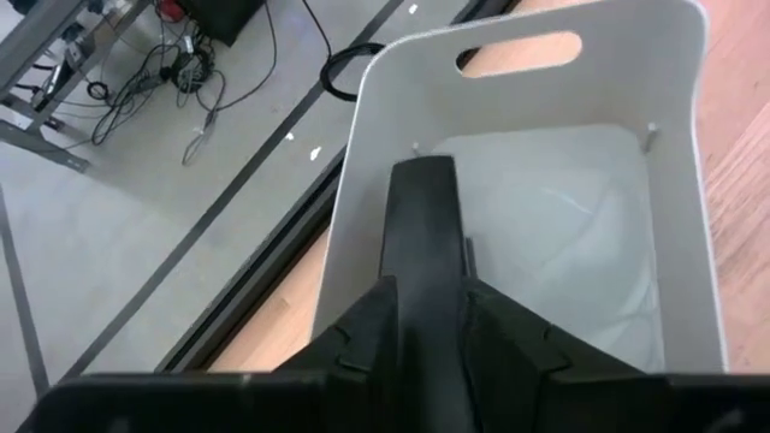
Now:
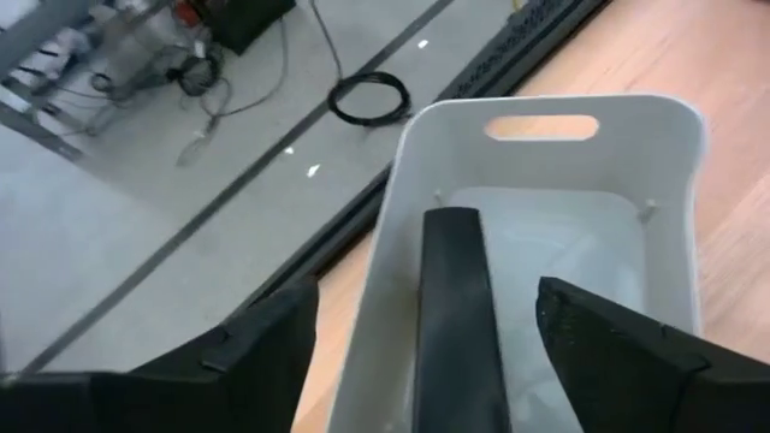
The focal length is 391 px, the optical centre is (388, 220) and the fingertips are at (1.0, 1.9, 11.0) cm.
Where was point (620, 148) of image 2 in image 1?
[611, 66]
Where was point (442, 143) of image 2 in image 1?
[409, 88]
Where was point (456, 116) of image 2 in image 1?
[419, 53]
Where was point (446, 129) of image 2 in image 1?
[410, 70]
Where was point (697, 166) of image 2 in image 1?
[700, 69]
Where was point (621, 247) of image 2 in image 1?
[622, 184]
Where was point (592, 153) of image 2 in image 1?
[580, 77]
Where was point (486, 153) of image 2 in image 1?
[461, 95]
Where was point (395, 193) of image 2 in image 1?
[356, 144]
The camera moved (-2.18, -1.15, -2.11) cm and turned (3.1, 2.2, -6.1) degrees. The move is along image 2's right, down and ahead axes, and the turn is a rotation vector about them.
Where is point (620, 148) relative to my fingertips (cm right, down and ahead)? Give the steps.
Same point in image 1: (611, 66)
Lens distortion: small
Corrected for the turn = (611, 66) rotated by (-3.1, -2.2, 6.1) degrees = (601, 115)
Disparity in y = 115 - 148 = -33 px
Pixels from centre = 115 - 220 = -105 px
Depth = (focal length * move down - pixels from centre * move ahead) / disparity = (391 * (-1.15) - (-105) * (-2.11)) / (-33) = (-449.65 - 221.55) / (-33) = -671.2 / (-33) = 20.3 cm
Right of the camera = (x - centre x) * depth / focal length = (620 - 388) * 20.3 / 391 = 12.0 cm
Down from the camera = (y - centre y) * depth / focal length = (148 - 220) * 20.3 / 391 = -3.7 cm
Offset = (right, down, depth) - fingertips = (12.0, -3.7, 20.3) - (1.0, 1.9, 11.0) = (11.0, -5.6, 9.3) cm
Would closing now pinch that exact spot? no
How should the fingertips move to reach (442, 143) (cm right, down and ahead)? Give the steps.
Same point in image 1: (409, 88)
Lens distortion: small
Corrected for the turn = (409, 88) rotated by (-3.1, -2.2, 6.1) degrees = (406, 113)
Disparity in x = 406 - 442 = -36 px
Pixels from centre = 406 - 388 = 18 px
Depth = (focal length * move right - pixels from centre * move ahead) / disparity = (391 * (-2.18) - 18 * (-2.11)) / (-36) = (-852.38 - (-37.98)) / (-36) = -814.4 / (-36) = 22.6 cm
Right of the camera = (x - centre x) * depth / focal length = (442 - 388) * 22.6 / 391 = 3.1 cm
Down from the camera = (y - centre y) * depth / focal length = (143 - 220) * 22.6 / 391 = -4.5 cm
Offset = (right, down, depth) - fingertips = (3.1, -4.5, 22.6) - (1.0, 1.9, 11.0) = (2.1, -6.4, 11.6) cm
Would closing now pinch that exact spot? no
